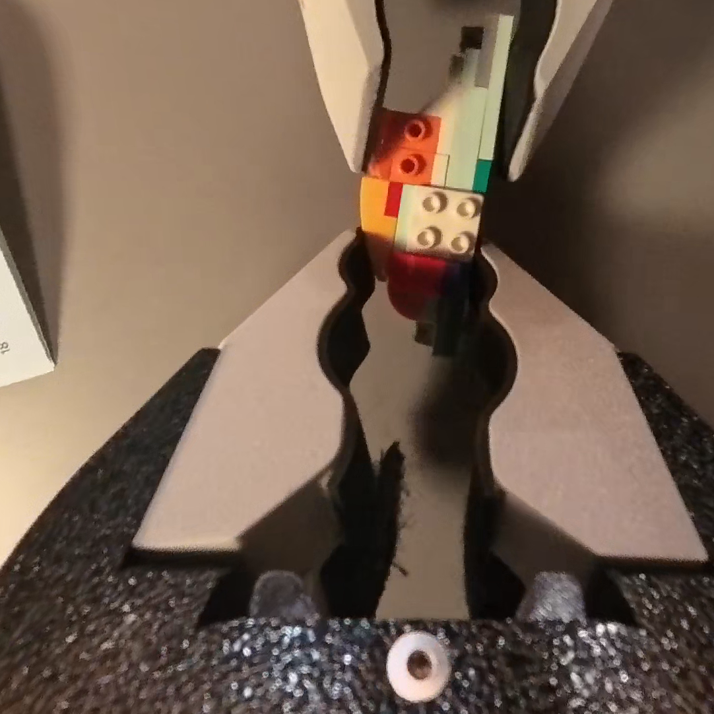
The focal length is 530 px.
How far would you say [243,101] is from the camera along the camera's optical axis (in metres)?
0.155

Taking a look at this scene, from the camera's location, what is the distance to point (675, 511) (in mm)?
67

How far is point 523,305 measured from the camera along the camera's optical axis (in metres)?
0.102

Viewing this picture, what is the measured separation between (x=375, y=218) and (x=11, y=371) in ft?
0.361

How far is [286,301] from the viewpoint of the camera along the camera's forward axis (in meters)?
0.108

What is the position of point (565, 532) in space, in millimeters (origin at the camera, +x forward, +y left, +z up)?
(66, -26, -21)

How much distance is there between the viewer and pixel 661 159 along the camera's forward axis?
14.5 centimetres

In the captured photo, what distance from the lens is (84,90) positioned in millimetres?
159

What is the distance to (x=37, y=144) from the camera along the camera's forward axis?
160 millimetres

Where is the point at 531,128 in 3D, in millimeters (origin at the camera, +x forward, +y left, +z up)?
(110, -40, 52)

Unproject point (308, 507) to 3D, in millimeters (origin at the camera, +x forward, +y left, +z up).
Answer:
(73, 5, -19)

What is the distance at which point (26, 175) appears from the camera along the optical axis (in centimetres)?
16.0

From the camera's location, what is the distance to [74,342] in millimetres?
159
